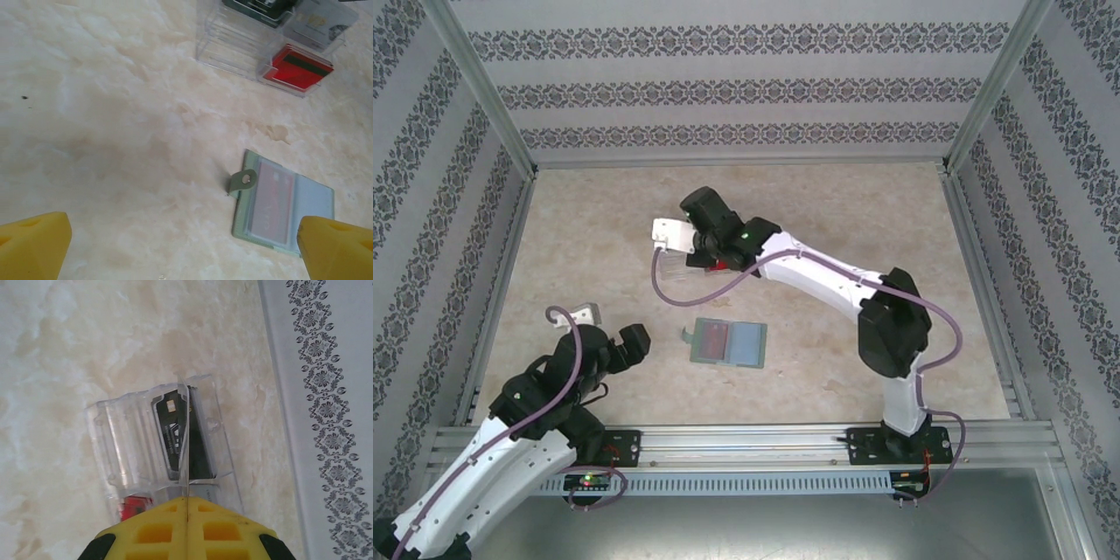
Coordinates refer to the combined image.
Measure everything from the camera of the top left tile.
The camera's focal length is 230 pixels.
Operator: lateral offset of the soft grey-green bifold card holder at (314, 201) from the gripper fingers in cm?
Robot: Right: 17.5 cm.
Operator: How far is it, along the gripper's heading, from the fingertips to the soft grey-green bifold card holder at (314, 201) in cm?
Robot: 17.0 cm.
